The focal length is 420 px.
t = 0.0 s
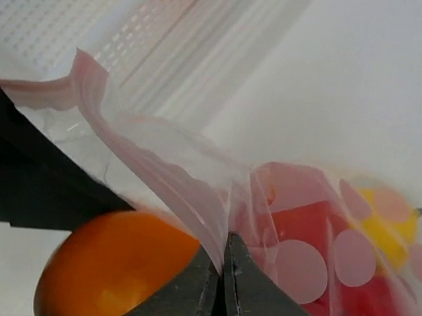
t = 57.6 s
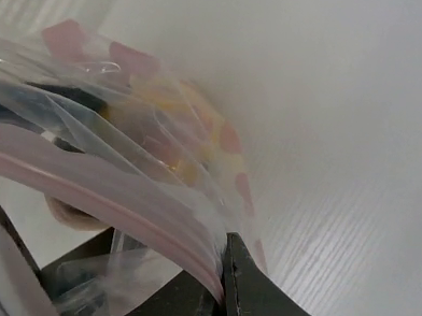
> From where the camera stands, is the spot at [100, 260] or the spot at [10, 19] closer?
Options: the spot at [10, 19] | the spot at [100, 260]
the spot at [100, 260]
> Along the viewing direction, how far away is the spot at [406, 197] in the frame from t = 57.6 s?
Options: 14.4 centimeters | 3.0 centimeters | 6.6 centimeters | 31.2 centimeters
31.2 centimeters
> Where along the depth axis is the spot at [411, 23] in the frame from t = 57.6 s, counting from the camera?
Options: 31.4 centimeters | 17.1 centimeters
31.4 centimeters
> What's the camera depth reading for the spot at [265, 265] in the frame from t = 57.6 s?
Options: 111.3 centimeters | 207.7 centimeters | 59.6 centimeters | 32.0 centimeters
32.0 centimeters
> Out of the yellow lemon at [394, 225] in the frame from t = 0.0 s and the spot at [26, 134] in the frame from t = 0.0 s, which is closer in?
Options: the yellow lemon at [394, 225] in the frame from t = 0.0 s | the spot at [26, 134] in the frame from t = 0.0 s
the spot at [26, 134] in the frame from t = 0.0 s
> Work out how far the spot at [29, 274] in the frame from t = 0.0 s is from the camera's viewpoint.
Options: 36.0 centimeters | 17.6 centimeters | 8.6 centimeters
36.0 centimeters
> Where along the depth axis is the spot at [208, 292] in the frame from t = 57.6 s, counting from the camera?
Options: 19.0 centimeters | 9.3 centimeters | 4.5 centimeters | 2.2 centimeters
9.3 centimeters
